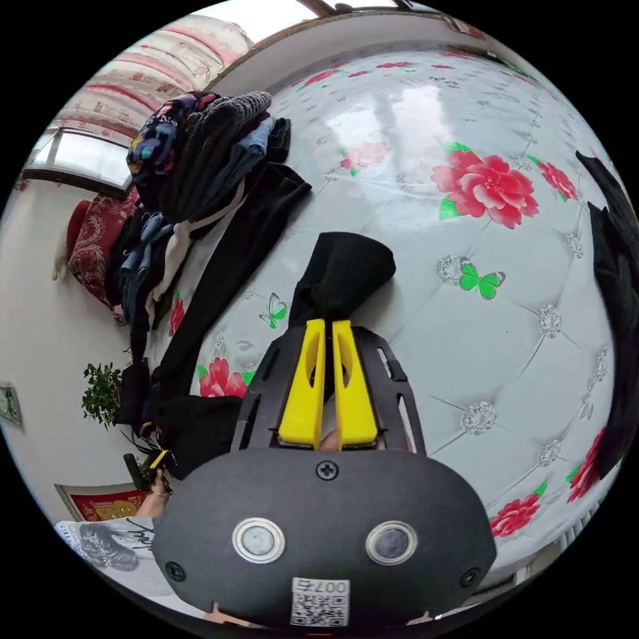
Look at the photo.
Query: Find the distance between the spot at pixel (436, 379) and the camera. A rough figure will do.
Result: Looks like 18 cm.
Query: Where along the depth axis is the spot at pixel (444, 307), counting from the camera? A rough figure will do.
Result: Roughly 18 cm from the viewpoint.
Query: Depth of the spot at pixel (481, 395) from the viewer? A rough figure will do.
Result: Approximately 15 cm.
